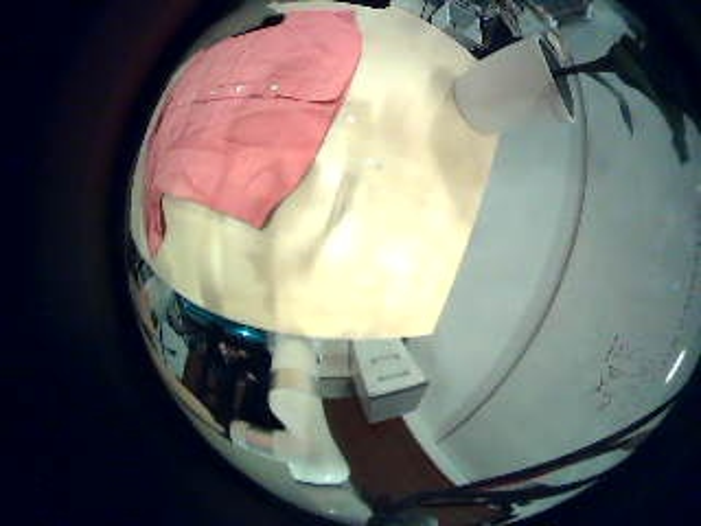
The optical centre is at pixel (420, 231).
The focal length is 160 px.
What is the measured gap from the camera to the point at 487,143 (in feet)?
1.213

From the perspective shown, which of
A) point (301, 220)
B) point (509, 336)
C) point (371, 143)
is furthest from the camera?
point (509, 336)

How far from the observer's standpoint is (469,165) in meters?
0.356

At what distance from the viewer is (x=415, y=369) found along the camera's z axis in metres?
0.875

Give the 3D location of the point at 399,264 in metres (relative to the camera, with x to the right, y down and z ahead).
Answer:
(-0.042, 0.064, 0.323)

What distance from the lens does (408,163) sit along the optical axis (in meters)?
0.286

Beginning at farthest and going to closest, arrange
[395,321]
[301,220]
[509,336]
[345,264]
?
[509,336] > [395,321] > [345,264] > [301,220]

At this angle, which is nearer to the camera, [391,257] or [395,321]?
[391,257]

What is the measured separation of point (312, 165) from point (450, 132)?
0.272 meters

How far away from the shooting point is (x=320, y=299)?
25.9 cm

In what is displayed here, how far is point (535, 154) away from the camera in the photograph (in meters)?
0.674

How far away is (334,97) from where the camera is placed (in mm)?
191

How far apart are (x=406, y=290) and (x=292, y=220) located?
258mm

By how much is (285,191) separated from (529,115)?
1.393 ft

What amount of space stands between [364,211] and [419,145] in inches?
6.26

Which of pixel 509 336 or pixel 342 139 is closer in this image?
pixel 342 139

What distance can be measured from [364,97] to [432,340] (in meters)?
1.265

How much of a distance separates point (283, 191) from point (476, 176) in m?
0.389

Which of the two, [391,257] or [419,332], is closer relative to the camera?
[391,257]

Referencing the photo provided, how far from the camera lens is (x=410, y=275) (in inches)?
13.47

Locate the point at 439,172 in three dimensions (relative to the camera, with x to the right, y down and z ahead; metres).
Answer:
(0.038, -0.121, 0.321)

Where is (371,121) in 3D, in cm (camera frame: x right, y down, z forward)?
(-8.3, -18.4, 23.6)

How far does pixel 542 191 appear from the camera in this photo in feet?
2.102
